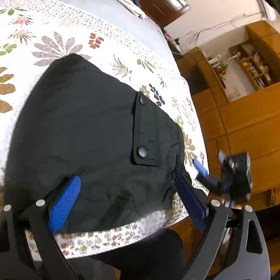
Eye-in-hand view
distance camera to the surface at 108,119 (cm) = 18.2
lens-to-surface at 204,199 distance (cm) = 8.2
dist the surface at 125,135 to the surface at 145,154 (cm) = 4.4
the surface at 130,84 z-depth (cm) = 35.3
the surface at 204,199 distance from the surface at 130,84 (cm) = 34.4
